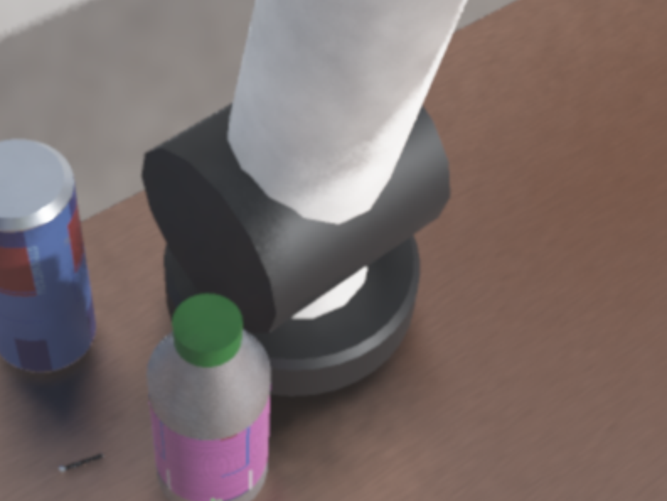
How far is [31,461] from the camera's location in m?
0.738

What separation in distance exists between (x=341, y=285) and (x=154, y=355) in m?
0.122

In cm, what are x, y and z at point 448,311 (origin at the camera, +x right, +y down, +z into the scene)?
(6.5, 3.4, 80.4)

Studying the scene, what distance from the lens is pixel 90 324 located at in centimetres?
76.2

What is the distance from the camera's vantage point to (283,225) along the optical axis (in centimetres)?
66.6

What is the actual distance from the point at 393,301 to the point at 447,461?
0.090m

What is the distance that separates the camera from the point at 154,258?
2.669 feet

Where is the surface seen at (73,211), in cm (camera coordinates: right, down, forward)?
(-12.1, -1.8, 68.3)

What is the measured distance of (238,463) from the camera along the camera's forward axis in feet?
2.249

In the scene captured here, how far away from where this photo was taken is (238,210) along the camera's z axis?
0.658 meters

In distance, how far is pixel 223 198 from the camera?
658mm

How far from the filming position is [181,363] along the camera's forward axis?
25.09 inches
